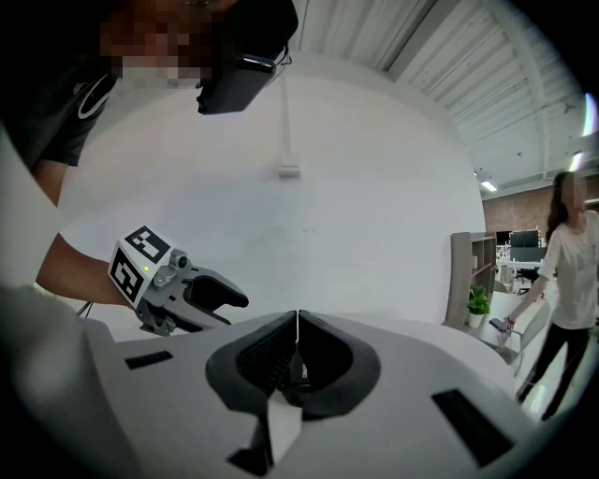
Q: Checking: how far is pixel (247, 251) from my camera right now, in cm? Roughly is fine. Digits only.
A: 52
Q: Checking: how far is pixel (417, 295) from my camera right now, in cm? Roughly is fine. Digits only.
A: 61
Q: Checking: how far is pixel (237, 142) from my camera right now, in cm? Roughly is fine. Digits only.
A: 52
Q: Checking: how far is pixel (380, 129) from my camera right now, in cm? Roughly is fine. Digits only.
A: 61
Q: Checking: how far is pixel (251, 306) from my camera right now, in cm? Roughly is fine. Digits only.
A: 51
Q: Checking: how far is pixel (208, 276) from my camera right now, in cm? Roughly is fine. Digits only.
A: 21
